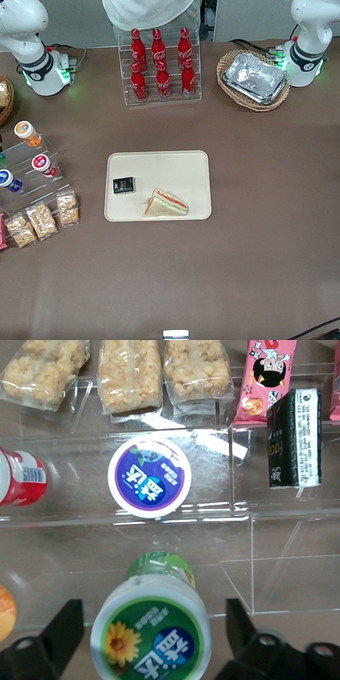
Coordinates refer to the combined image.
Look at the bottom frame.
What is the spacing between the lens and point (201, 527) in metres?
0.35

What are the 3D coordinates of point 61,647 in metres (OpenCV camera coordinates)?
(-0.046, 0.058, 0.115)

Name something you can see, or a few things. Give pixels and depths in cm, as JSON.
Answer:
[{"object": "green gum", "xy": [152, 634], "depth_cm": 12.0}]

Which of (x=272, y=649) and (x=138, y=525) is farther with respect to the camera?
(x=138, y=525)

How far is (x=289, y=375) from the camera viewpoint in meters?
0.28

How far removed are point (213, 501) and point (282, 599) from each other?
0.16 metres

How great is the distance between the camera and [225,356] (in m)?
0.30

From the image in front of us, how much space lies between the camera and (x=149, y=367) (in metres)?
0.29

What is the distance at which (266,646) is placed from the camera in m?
0.09

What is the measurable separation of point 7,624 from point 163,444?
0.540 ft

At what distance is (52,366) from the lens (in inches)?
11.56

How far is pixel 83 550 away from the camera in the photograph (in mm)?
349

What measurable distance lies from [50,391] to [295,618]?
40.2 cm

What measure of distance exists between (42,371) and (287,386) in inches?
10.12

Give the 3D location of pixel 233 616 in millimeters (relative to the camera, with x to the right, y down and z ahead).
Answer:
(28, 47, 120)

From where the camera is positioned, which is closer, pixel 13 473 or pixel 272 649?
pixel 272 649

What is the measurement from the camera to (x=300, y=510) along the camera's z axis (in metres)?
0.35

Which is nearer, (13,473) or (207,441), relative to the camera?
(13,473)
